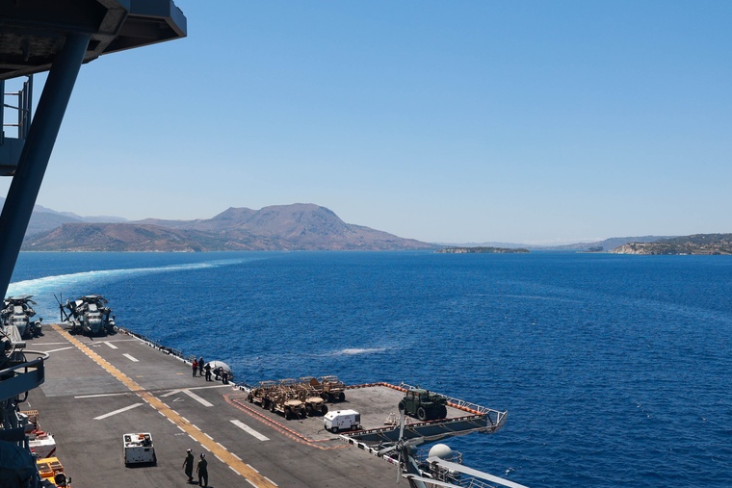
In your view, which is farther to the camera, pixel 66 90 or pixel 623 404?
pixel 623 404

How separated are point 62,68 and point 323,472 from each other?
33.1 m

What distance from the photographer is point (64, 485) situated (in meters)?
34.5

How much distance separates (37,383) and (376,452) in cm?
2928

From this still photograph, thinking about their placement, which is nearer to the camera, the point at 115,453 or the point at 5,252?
the point at 5,252

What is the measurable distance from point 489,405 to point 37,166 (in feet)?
207

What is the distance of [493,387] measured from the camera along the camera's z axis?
257 ft

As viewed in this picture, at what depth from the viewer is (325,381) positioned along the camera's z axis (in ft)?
195

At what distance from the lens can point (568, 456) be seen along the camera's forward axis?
54.8 metres

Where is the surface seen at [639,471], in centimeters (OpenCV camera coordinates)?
(2067, 1721, 5133)

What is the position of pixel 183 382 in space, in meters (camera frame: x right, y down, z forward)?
(-16.89, 12.92, 65.71)

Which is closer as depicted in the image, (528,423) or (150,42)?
(150,42)

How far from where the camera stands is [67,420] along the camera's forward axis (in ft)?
171

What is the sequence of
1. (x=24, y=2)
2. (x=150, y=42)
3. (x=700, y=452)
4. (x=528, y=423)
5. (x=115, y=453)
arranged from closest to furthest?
(x=24, y=2) < (x=150, y=42) < (x=115, y=453) < (x=700, y=452) < (x=528, y=423)

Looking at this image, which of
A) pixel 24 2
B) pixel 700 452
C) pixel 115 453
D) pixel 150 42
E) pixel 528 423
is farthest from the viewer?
pixel 528 423

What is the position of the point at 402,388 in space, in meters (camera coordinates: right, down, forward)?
(3.39, 13.36, 64.04)

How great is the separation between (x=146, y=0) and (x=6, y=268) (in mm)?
5660

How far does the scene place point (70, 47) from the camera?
1269cm

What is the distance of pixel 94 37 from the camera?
13074mm

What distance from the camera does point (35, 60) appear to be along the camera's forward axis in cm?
1475

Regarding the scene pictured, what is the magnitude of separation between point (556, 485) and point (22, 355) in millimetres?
39094

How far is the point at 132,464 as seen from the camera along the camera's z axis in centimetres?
4166

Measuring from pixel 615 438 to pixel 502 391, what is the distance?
733 inches
